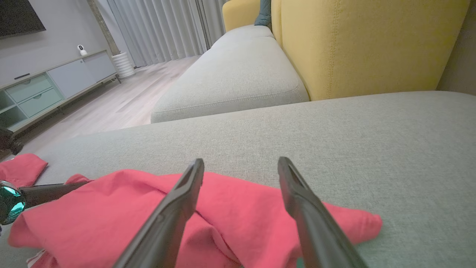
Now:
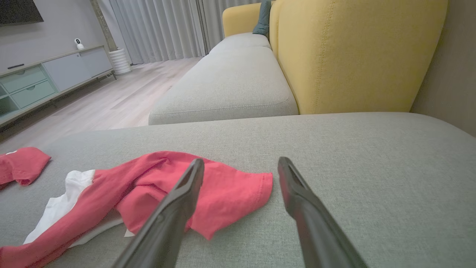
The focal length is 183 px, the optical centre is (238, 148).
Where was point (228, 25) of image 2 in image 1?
[229, 19]
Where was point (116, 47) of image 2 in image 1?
[119, 51]
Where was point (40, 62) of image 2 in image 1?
[45, 70]
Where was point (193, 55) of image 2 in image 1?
[195, 53]
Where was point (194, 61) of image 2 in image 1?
[196, 58]
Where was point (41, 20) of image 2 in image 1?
[43, 29]
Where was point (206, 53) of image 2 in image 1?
[208, 49]
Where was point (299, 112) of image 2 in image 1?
[310, 99]
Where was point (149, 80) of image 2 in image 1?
[153, 81]
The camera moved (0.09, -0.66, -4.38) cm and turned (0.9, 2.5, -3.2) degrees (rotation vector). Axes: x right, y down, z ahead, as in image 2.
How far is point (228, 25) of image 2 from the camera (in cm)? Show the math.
In image 1: (229, 19)
Lens distortion: small
Without the rotation = (229, 19) rotated by (-0.9, -2.5, 3.2) degrees = (228, 22)
Parallax in y = 22 - 25 = -3 px, too small to triangulate
Estimated depth ≈ 245.6 cm
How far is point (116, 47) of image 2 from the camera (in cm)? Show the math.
In image 1: (119, 51)
Lens distortion: small
Without the rotation = (119, 51) rotated by (-0.9, -2.5, 3.2) degrees = (114, 45)
Parallax in x = 114 - 116 = -2 px, too small to triangulate
Estimated depth ≈ 301.0 cm
